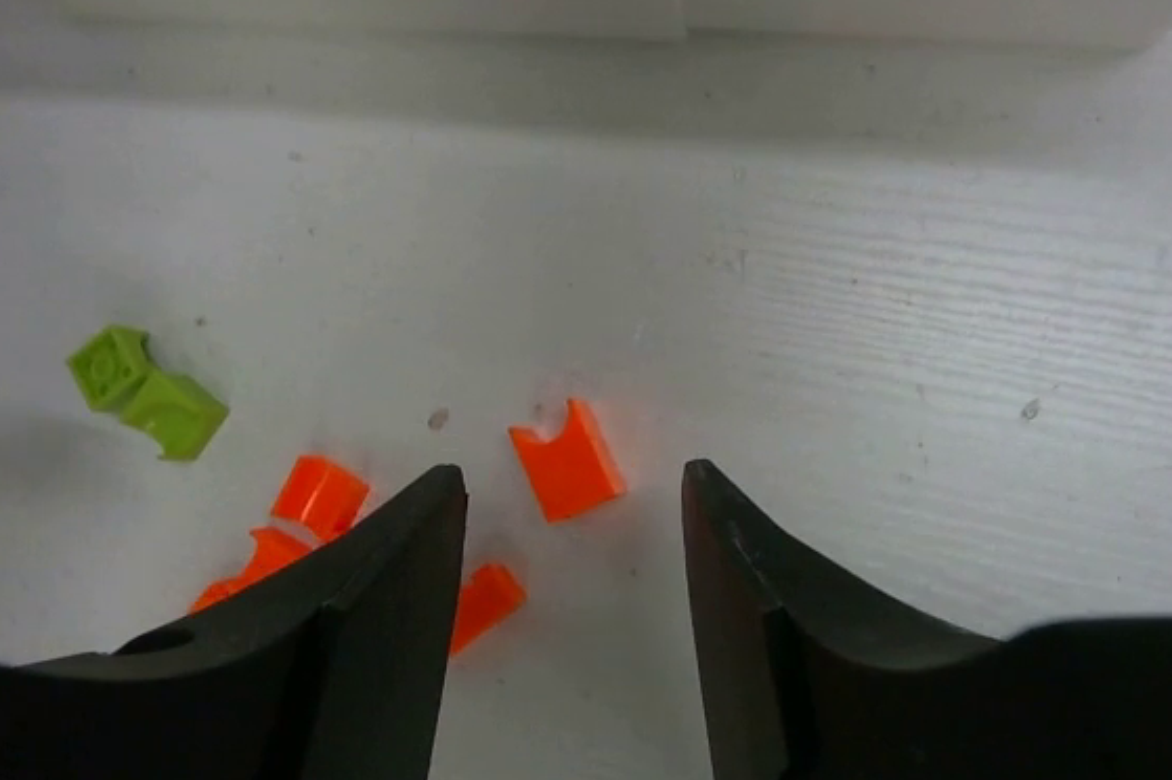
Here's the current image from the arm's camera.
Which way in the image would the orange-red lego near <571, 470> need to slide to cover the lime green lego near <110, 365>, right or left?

left

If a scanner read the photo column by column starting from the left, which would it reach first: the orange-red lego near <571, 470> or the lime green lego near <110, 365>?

the lime green lego

